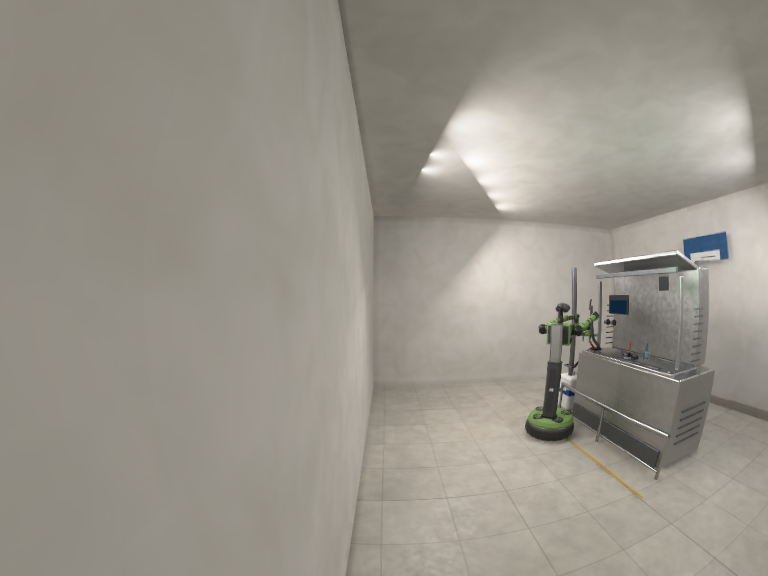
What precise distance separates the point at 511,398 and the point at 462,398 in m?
0.768

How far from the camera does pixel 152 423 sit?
0.703ft

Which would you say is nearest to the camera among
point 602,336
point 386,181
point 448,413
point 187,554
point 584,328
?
point 187,554

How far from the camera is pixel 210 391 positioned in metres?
0.331

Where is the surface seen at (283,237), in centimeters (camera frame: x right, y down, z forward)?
(-21.8, -11.0, 63.4)

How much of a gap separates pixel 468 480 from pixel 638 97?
3.269 m

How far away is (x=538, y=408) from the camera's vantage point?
10.176 ft

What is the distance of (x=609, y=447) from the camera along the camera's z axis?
2.255 metres

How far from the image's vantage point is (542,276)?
518.3 cm

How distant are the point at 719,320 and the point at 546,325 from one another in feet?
9.992

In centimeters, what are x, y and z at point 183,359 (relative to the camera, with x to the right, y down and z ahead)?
(-22.1, 7.9, 28.2)

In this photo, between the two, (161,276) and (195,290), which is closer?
(161,276)

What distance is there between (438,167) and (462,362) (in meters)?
3.437

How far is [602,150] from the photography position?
217.8 cm

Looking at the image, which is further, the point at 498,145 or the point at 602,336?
the point at 602,336

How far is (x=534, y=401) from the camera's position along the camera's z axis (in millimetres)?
3948

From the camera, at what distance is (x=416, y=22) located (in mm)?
1119

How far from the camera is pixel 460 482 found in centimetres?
217.3

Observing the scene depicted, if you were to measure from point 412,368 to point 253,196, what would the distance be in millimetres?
5004

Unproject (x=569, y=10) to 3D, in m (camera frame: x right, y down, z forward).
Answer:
(0.890, -1.332, 0.834)

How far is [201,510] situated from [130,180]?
37.0 centimetres

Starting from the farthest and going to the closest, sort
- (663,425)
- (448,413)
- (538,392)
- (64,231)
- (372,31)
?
(538,392) → (448,413) → (663,425) → (372,31) → (64,231)
